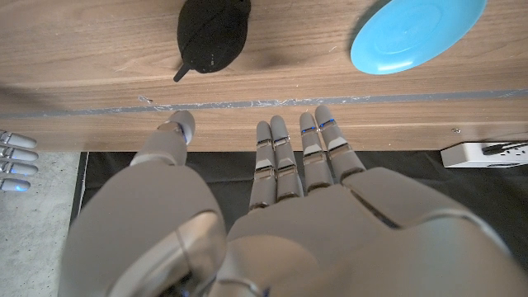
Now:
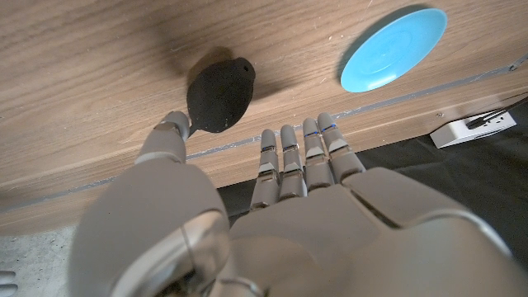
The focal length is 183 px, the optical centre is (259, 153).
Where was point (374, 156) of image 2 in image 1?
[377, 159]
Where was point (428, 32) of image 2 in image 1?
[462, 13]
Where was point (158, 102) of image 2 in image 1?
[152, 29]
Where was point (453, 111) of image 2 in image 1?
[471, 130]
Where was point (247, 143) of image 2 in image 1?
[245, 106]
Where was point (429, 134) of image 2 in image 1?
[439, 151]
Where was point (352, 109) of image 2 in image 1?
[361, 96]
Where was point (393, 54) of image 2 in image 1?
[416, 33]
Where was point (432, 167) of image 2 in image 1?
[433, 185]
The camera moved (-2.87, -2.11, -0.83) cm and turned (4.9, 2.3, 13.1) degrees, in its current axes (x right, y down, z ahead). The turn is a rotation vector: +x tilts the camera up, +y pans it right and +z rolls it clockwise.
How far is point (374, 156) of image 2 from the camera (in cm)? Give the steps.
In image 1: (377, 159)
Lens distortion: small
With the camera's turn undone = (377, 159) rotated by (-4.9, -2.3, -13.1) degrees = (367, 149)
Parallax in x = 367 - 374 = -7 px, too small to triangulate
Estimated depth ≈ 53.5 cm
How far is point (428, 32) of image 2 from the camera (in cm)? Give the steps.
In image 1: (462, 13)
Lens distortion: small, but non-square pixels can throw off triangulation
Estimated depth ≈ 17.8 cm
